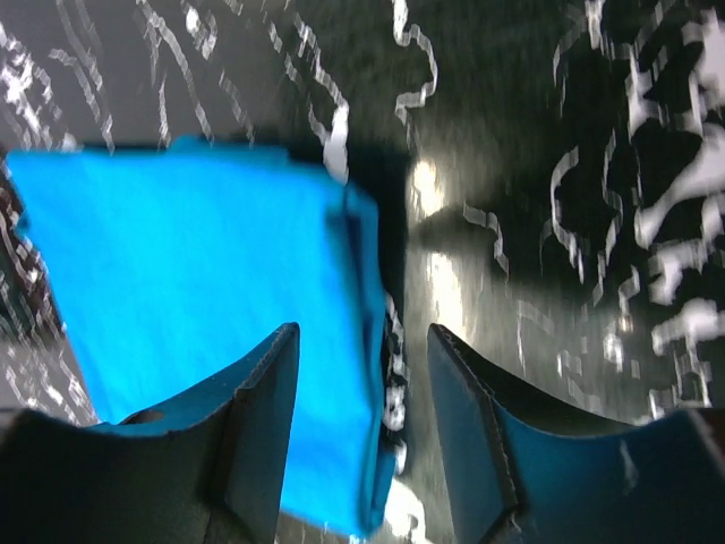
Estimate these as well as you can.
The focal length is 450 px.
measured distance point 116,364 to point 186,84 (mm)	181
measured distance point 535,374 to point 445,452 (mm)	69
measured distance point 395,320 to point 129,81 (mm)	175
measured depth of point 445,452 (mm)	118
point 520,337 or point 186,84 farther away	point 186,84
nearer the camera, point 116,364 or point 129,81	point 129,81
point 395,320 observed depth (mm)	193
